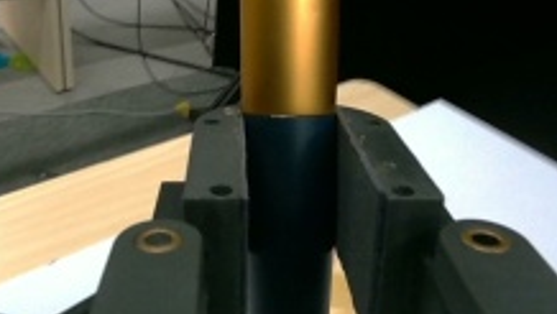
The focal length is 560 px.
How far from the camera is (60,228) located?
0.388 metres

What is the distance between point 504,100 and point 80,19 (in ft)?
5.791

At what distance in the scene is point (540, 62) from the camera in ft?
3.107

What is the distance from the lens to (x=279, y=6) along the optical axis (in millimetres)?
85

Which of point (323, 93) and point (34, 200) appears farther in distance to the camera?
point (34, 200)

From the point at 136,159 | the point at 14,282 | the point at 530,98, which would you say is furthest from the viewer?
the point at 530,98

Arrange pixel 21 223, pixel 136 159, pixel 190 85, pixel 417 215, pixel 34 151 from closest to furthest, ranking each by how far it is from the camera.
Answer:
1. pixel 417 215
2. pixel 21 223
3. pixel 136 159
4. pixel 34 151
5. pixel 190 85

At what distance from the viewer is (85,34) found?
210.1 cm

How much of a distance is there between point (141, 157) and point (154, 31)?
183.5cm

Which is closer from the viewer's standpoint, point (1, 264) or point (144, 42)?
point (1, 264)

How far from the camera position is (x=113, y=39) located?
211.2 centimetres

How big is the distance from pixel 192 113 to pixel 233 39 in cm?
27.3

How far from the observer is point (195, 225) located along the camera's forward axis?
0.071 meters

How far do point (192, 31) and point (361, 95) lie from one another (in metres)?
1.748

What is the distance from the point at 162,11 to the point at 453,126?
2.043 m

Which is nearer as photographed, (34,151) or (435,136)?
(435,136)

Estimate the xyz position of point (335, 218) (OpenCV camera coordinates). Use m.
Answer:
(0.010, 0.010, 0.096)

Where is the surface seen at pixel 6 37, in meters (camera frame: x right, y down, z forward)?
(-1.028, -0.452, 2.000)

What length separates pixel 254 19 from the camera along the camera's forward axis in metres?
0.087

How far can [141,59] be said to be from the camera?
200.8 centimetres

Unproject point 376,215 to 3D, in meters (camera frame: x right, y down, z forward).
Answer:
(0.012, 0.007, 0.073)

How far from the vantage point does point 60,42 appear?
1657 millimetres
